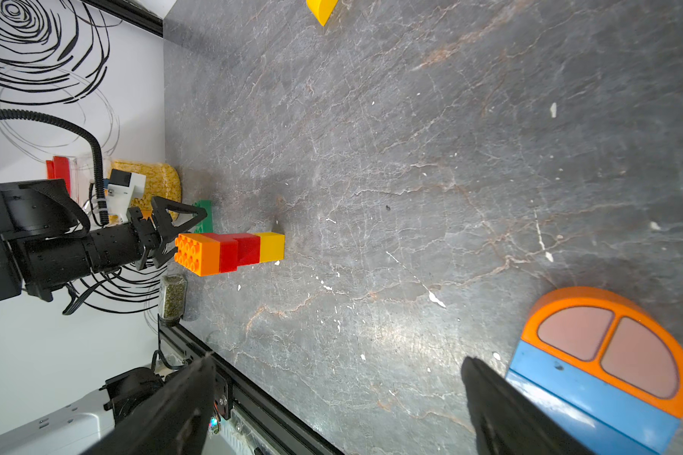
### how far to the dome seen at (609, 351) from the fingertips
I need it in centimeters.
14.2 cm.

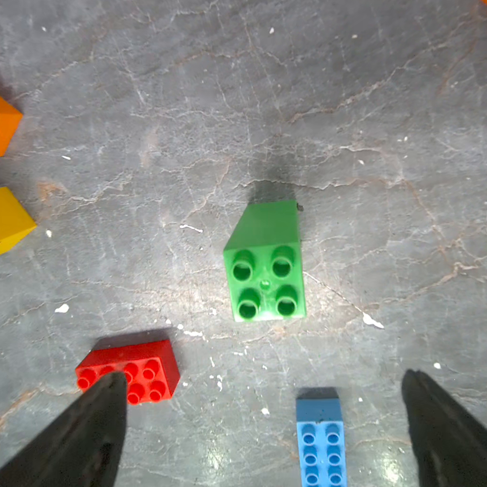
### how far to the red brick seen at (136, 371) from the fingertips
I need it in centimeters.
16.1 cm.

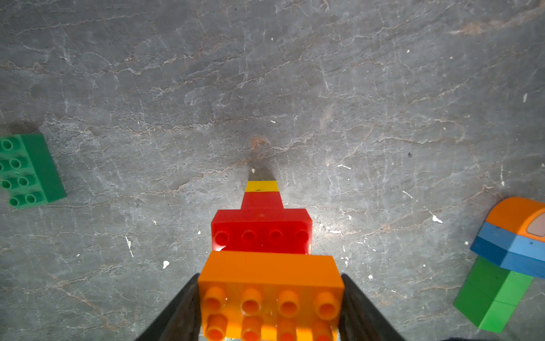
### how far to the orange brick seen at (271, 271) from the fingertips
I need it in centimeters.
1.5 cm.

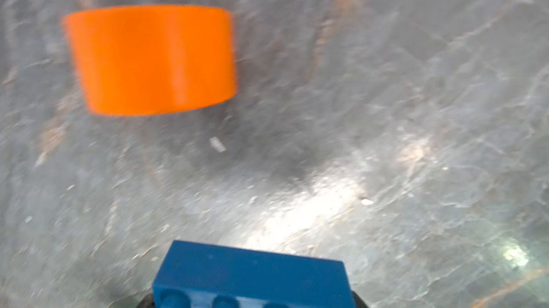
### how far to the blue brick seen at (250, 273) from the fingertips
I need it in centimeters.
2.0 cm.

